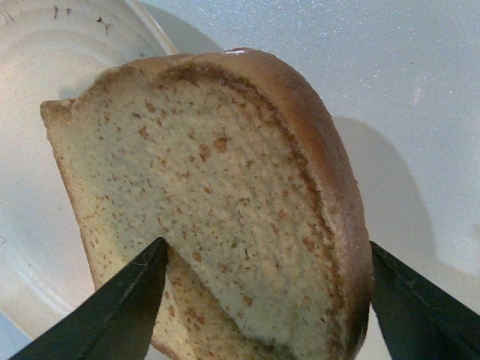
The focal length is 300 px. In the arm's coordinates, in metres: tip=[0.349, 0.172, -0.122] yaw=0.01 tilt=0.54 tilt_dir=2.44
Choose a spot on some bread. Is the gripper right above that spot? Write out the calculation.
Bread: pixel (224, 202)
Spot straight below the gripper: (263, 250)
Gap right in the picture ≈ -0.004 m
Gap up in the picture ≈ 0.020 m
Picture right, in the arm's axes = (cos(yaw), sin(yaw)) = (cos(0.01), sin(0.01)) = (1.000, 0.010)
Picture up, in the arm's axes = (-sin(yaw), cos(yaw)) = (-0.010, 1.000)
Move = gap right × picture right + gap up × picture up = -0.004 × (1.000, 0.010) + 0.020 × (-0.010, 1.000) = (-0.004, 0.020) m
New position = tip + move = (0.349, 0.172) + (-0.004, 0.020) = (0.345, 0.192) m
Distance to move = √((-0.004)² + 0.020²) = 0.02040 m
Lined up (within 0.02 m)? 0.02040 ≥ 0.02, so no
